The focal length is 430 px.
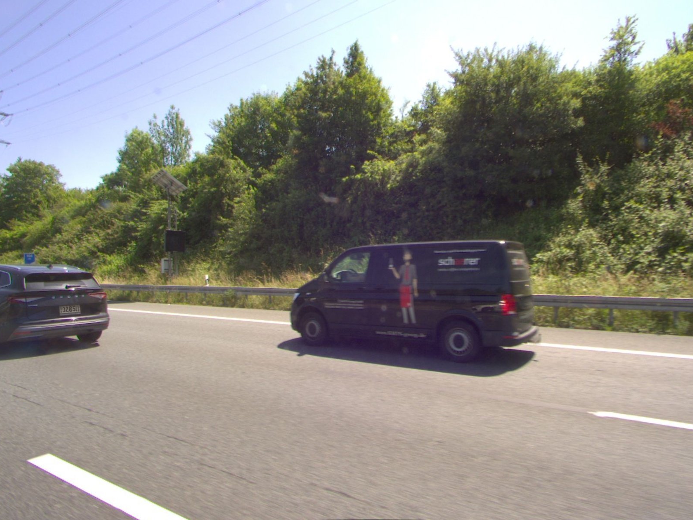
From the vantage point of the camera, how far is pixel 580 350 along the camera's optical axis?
299 inches

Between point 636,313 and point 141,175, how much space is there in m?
40.8

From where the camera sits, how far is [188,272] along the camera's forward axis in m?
25.5

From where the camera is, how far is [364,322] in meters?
7.73

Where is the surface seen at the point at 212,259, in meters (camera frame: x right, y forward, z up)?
(-8.06, 26.21, 0.01)

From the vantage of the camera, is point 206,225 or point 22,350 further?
point 206,225

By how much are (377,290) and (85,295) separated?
18.4ft

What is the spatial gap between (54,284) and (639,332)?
12.6 metres

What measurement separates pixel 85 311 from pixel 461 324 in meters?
7.12

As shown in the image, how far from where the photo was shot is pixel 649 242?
13.4 meters

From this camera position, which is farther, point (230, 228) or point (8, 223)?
point (8, 223)

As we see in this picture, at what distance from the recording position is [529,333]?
20.2ft

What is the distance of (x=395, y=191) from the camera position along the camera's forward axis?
21415mm

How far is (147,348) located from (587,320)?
34.4 ft

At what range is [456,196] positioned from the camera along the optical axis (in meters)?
19.2

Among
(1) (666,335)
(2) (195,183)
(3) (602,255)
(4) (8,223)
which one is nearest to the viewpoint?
(1) (666,335)

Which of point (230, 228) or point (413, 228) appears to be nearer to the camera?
point (413, 228)

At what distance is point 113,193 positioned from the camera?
4014 cm

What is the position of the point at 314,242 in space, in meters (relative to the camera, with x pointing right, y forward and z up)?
(-1.62, 22.18, 0.85)

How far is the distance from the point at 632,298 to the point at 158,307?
16738 mm

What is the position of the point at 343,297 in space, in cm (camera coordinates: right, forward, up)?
(-4, 798, -69)

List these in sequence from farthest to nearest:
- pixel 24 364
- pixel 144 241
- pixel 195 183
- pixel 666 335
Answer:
pixel 195 183, pixel 144 241, pixel 666 335, pixel 24 364

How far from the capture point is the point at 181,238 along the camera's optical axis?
23600 mm
